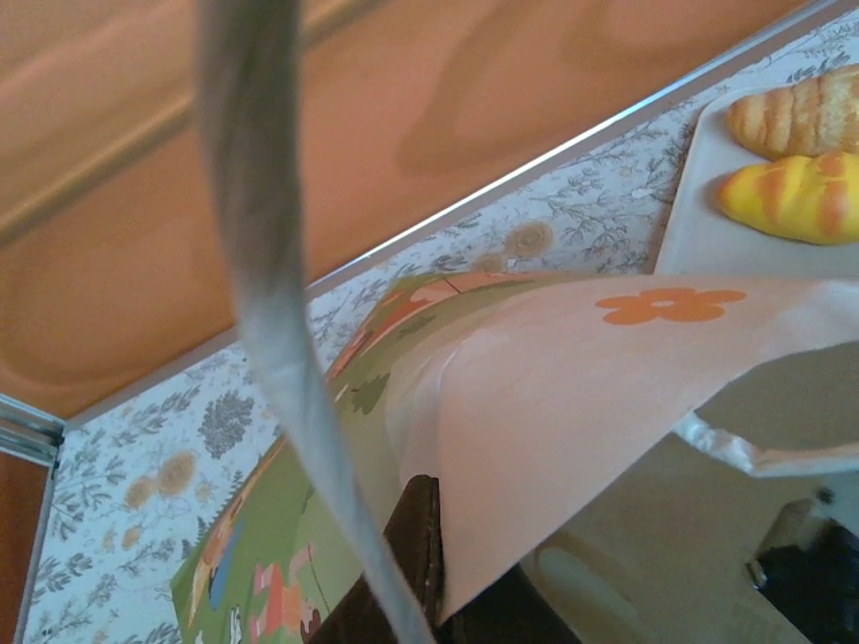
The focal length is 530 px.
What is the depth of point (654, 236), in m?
0.382
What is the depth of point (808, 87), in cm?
34.1
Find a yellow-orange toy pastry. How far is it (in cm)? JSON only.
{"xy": [795, 197], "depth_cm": 31.5}
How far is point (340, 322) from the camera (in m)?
0.464
